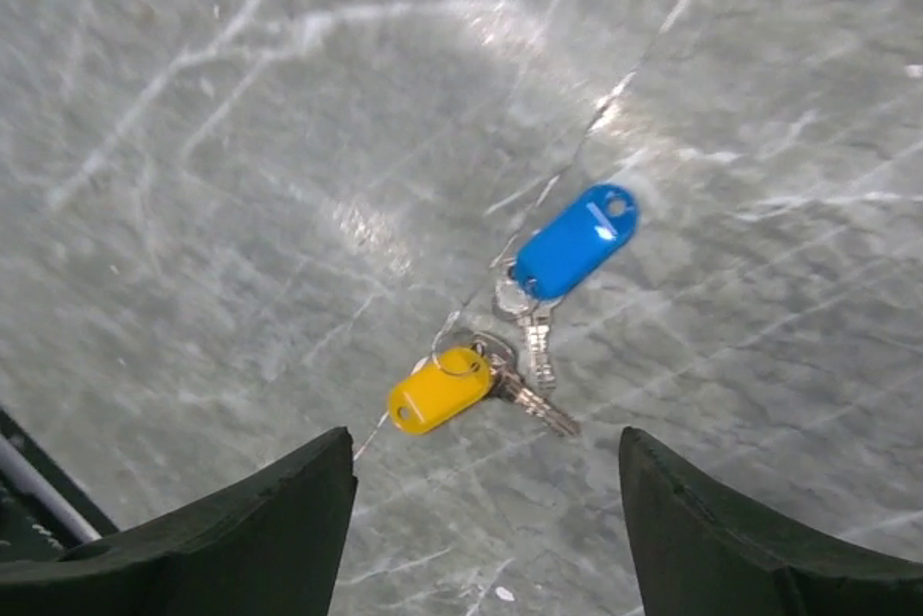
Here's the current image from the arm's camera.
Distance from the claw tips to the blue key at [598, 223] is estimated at 96 mm.
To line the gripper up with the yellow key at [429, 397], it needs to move 25 mm to the left.
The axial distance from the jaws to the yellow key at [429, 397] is 61 mm.
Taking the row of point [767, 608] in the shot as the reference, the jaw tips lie above it.
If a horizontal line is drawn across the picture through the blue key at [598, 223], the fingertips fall below it.
